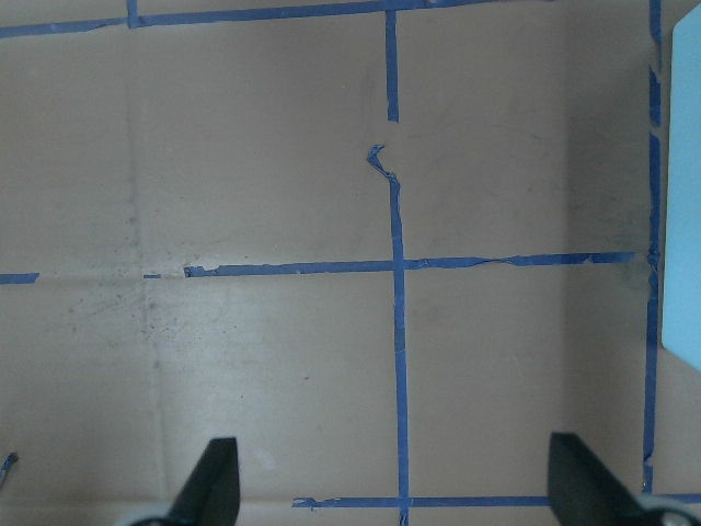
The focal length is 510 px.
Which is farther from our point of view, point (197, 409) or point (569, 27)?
point (197, 409)

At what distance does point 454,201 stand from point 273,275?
188mm

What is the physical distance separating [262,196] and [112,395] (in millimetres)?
256

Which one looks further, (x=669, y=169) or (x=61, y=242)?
(x=61, y=242)

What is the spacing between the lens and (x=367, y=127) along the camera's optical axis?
1.560ft

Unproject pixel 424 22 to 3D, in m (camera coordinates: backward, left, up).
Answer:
(-0.463, -0.062, 0.217)

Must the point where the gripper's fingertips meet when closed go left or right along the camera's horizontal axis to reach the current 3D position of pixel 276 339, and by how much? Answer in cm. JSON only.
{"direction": "left", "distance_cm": 9.0}

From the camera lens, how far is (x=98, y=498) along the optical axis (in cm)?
52.8

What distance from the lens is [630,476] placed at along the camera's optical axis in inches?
19.52

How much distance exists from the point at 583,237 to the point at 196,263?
14.63 inches

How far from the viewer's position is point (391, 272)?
1.602 ft

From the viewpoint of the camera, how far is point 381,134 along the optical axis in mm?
476

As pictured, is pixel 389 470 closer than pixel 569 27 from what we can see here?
No

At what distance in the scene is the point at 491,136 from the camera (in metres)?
0.471

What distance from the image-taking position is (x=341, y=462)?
1.674 ft

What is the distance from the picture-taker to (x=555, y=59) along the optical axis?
0.461 metres

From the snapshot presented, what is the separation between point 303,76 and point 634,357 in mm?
413

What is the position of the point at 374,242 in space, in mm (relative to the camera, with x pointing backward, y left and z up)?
(-486, -16, 16)

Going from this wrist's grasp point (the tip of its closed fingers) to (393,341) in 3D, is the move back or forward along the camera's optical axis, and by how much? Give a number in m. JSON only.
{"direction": "forward", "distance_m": 0.335}

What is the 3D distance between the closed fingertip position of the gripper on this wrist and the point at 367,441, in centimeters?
36.8

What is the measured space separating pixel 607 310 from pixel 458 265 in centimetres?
14.8

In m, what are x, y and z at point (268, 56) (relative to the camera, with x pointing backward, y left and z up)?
(-0.473, 0.082, 0.190)

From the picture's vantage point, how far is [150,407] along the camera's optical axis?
1.689 ft

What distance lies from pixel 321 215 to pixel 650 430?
0.381 m

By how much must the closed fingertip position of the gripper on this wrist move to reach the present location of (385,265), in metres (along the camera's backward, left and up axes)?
(-0.329, -0.016, 0.054)
